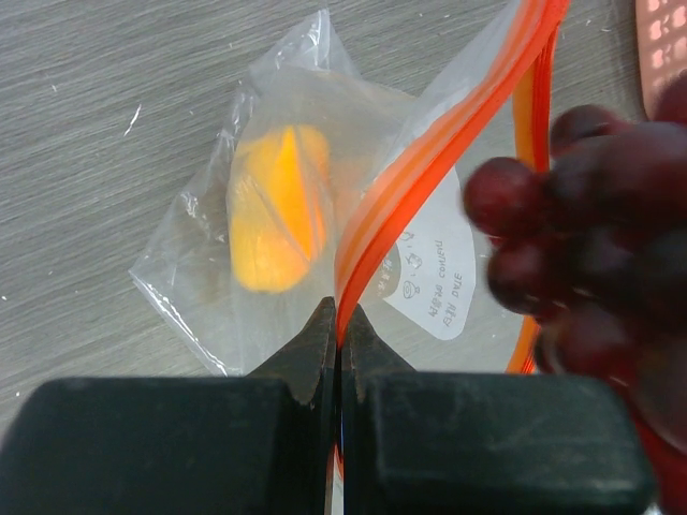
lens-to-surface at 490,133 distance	348 millimeters
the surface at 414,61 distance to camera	333 millimeters
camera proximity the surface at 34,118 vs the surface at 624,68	the surface at 34,118
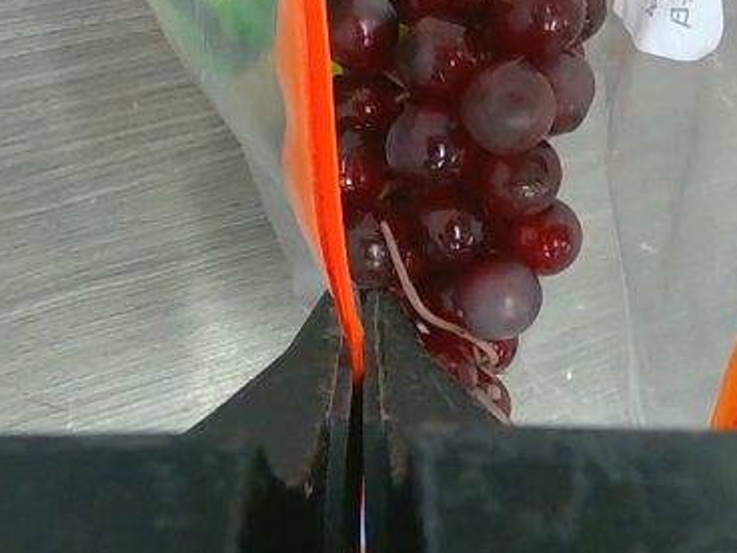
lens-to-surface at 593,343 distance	386 millimeters
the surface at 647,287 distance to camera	393 millimeters
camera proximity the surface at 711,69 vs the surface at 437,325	the surface at 437,325
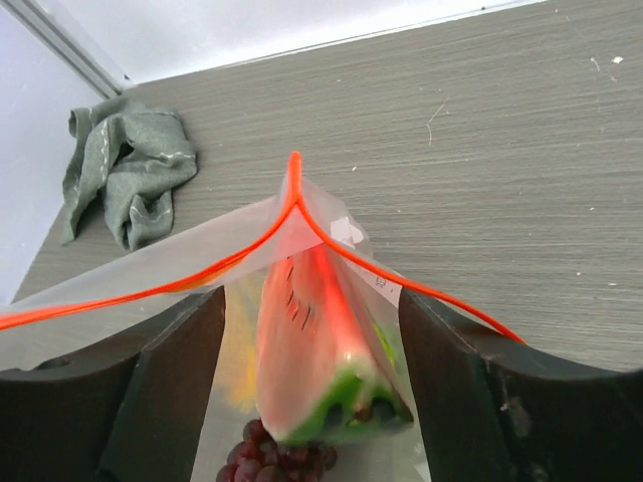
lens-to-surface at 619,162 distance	317 millimeters
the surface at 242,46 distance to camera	598 millimeters
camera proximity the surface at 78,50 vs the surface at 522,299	the surface at 522,299
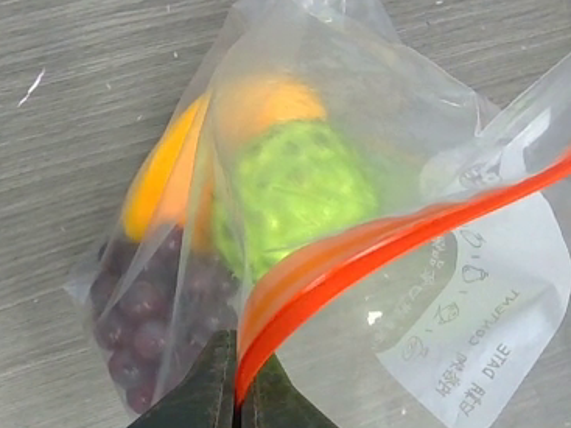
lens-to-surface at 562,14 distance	431 millimeters
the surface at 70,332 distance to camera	331 millimeters
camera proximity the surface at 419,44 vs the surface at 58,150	the surface at 58,150
